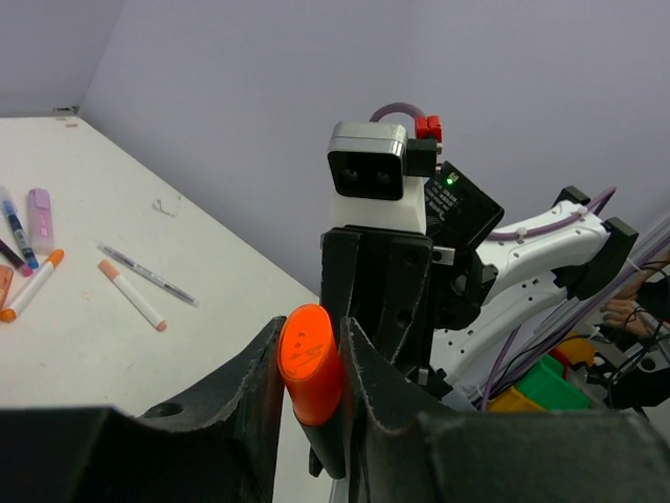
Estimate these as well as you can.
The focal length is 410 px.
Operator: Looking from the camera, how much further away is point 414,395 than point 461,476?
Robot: Behind point 461,476, at a greater camera distance, sits point 414,395, by 46 mm.
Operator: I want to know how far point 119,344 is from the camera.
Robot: The camera sees point 119,344 at a depth of 456 mm.
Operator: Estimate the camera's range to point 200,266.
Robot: The z-distance from the camera to point 200,266 is 661 mm.
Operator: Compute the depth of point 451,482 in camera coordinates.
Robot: From where the picture was taken, point 451,482 is about 35 mm away.
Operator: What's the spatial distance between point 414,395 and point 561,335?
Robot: Point 561,335 lies at a distance from point 414,395 of about 812 mm.
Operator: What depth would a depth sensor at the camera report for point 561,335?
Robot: Point 561,335 has a depth from the camera of 772 mm.
